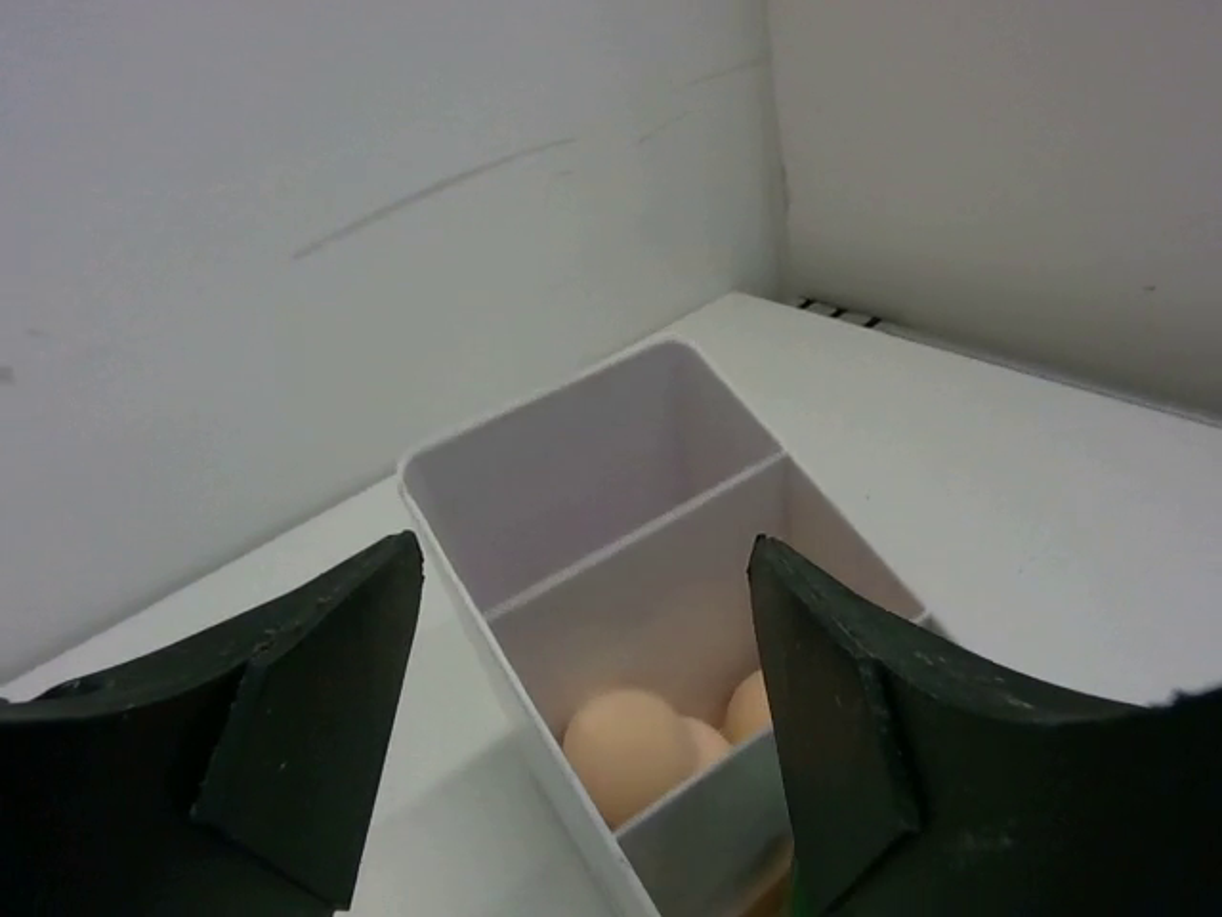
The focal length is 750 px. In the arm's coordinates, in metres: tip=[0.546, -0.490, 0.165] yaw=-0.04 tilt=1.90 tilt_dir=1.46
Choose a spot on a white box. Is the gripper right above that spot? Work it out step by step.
White box: pixel (592, 516)
Going straight down, the gripper lands at: (635, 743)
Error right in the picture ≈ -0.009 m
Error up in the picture ≈ 0.073 m
Picture right, in the arm's axes = (cos(yaw), sin(yaw)) = (cos(-0.04), sin(-0.04)) = (0.999, -0.040)
Picture up, in the arm's axes = (-sin(yaw), cos(yaw)) = (0.040, 0.999)
Move = error right · picture right + error up · picture up = -0.009 · (0.999, -0.040) + 0.073 · (0.040, 0.999) = (-0.006, 0.073) m
Target = tip + move = (0.546, -0.490) + (-0.006, 0.073) = (0.540, -0.417) m
Length of the move = √((-0.006)² + 0.073²) = 0.073 m
Lined up (within 0.02 m)? 0.073 ≥ 0.02, so no
